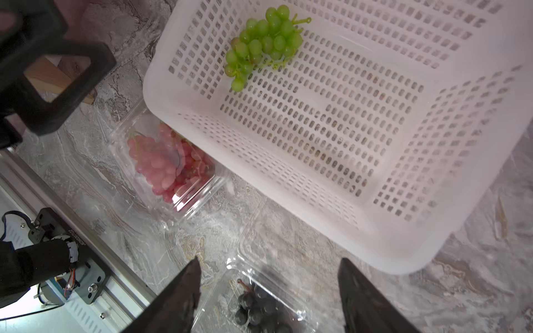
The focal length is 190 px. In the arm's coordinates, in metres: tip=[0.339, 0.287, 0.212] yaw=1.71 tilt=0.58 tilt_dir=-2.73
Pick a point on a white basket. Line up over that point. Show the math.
White basket: at (374, 134)
Spot straight below the gripper: (289, 210)
Offset right in the image ≈ 0.124 m
Offset up in the image ≈ 0.106 m
Image right, in the arm's axes = (cos(yaw), sin(yaw)) = (cos(1.71), sin(1.71)) = (-0.139, 0.990)
Image up, in the arm's axes = (-sin(yaw), cos(yaw)) = (-0.990, -0.139)
Move = offset right * image right + offset up * image up = 0.124 * (-0.139, 0.990) + 0.106 * (-0.990, -0.139) = (-0.122, 0.108) m
New position = tip + move = (0.339, 0.287) + (-0.122, 0.108) = (0.217, 0.395) m
Length of the move = sqrt((-0.122)^2 + 0.108^2) = 0.163 m
Lined up to begin with (within 0.02 m)? 0.163 >= 0.02, so no
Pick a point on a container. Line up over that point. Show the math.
Container: at (175, 176)
Spot straight below the gripper: (289, 210)
Offset right in the image ≈ -0.163 m
Offset up in the image ≈ 0.049 m
Image right, in the arm's axes = (cos(yaw), sin(yaw)) = (cos(1.71), sin(1.71)) = (-0.139, 0.990)
Image up, in the arm's axes = (-sin(yaw), cos(yaw)) = (-0.990, -0.139)
Move = offset right * image right + offset up * image up = -0.163 * (-0.139, 0.990) + 0.049 * (-0.990, -0.139) = (-0.026, -0.168) m
New position = tip + move = (0.339, 0.287) + (-0.026, -0.168) = (0.313, 0.119) m
Length of the move = sqrt((-0.026)^2 + (-0.168)^2) = 0.170 m
Lined up to begin with (within 0.02 m)? 0.170 >= 0.02, so no
